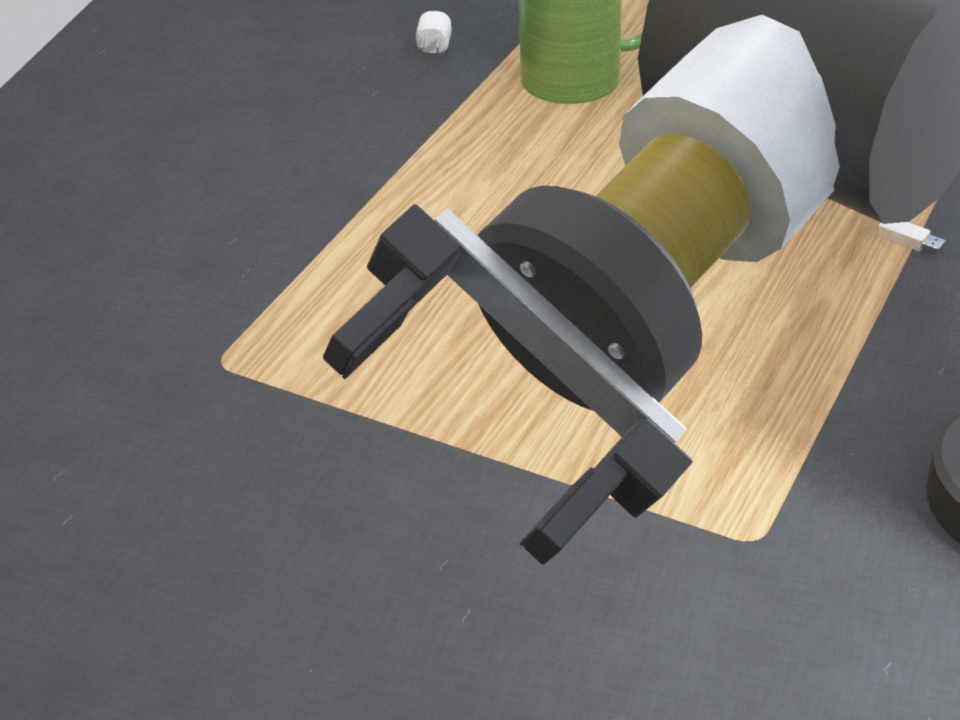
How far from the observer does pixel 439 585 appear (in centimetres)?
89.2

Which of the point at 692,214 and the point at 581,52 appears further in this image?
the point at 581,52

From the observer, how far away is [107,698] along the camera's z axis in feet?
2.756

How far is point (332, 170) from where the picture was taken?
3.955 ft

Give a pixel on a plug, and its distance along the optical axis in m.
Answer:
(911, 236), 1.104 m

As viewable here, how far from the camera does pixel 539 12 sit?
1223mm

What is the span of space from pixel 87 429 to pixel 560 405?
0.955ft

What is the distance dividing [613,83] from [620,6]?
6.3 centimetres

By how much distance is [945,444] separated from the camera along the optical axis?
2.997ft

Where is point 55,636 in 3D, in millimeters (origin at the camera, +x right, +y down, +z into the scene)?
(-228, 149, 873)

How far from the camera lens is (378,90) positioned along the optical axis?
1290 mm

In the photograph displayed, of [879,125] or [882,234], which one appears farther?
[882,234]

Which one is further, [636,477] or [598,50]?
[598,50]

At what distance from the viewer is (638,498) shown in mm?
459

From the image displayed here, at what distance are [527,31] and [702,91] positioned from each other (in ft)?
2.559

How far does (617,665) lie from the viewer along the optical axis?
33.31 inches

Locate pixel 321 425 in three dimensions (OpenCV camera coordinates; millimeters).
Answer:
(-97, 40, 993)

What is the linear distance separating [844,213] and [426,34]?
0.382m
